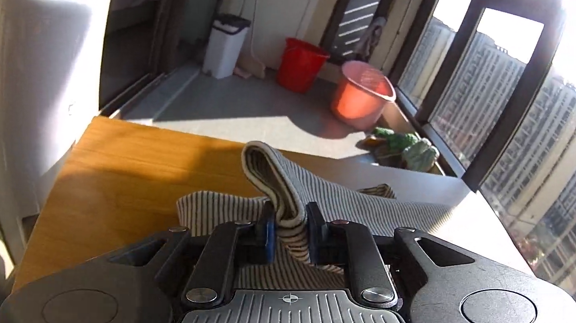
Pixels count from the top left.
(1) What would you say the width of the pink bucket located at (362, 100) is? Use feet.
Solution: 1.1 feet
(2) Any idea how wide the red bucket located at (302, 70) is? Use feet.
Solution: 0.9 feet
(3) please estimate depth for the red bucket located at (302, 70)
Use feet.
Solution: 6.8 feet
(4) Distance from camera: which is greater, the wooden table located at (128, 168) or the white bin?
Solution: The white bin
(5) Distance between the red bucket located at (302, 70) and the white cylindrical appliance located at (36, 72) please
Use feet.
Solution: 6.5 feet
